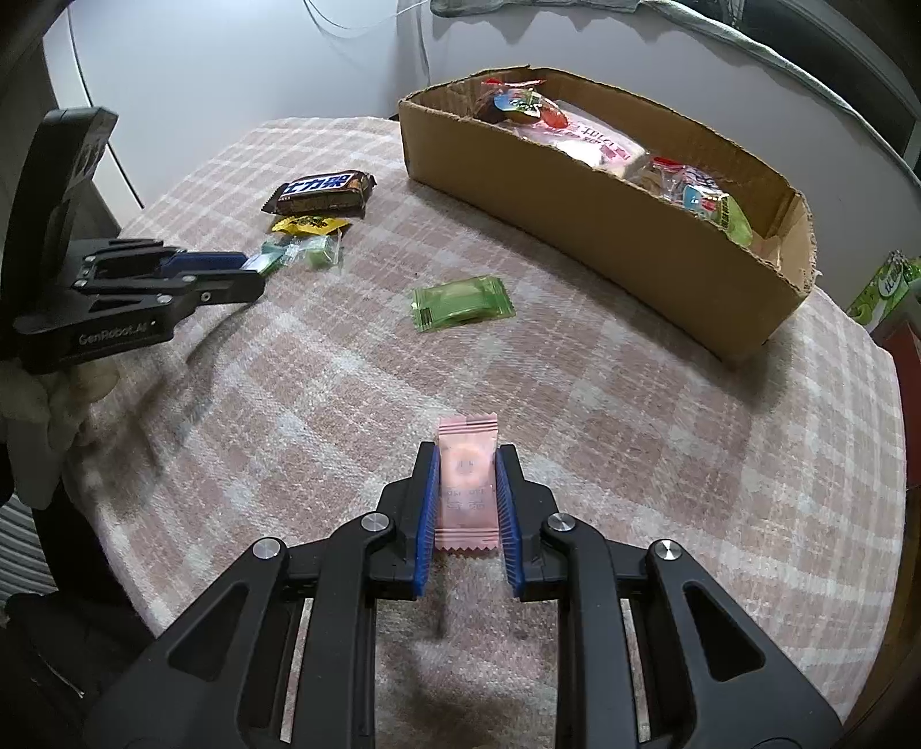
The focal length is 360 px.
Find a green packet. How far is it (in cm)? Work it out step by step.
Pixel: (461, 303)
Edge pixels: (411, 311), (508, 294)
Size in pixels = sqrt((508 - 411)**2 + (311 - 294)**2) = 98 px
Actual size ~ 4.7 cm
Distance from the camera = focal length * actual size / size in pixels = 360 * 4.7 / 98 = 17.3 cm
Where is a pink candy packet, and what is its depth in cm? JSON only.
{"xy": [467, 484], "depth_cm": 11.5}
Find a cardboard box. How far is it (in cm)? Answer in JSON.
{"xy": [605, 231], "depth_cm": 15.1}
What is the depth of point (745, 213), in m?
0.196
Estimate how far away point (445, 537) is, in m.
0.109
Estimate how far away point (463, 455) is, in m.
0.122
